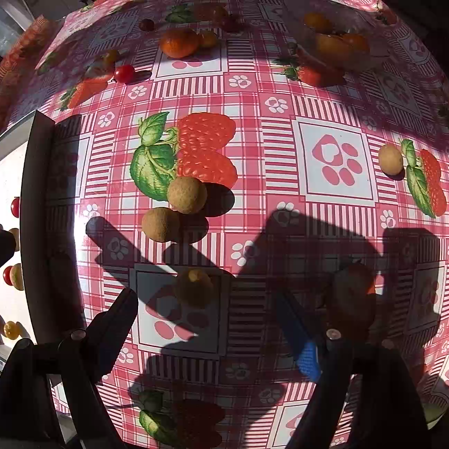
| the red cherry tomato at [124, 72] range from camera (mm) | 151 |
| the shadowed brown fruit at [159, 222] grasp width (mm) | 25 |
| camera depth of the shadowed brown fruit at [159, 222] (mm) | 132 |
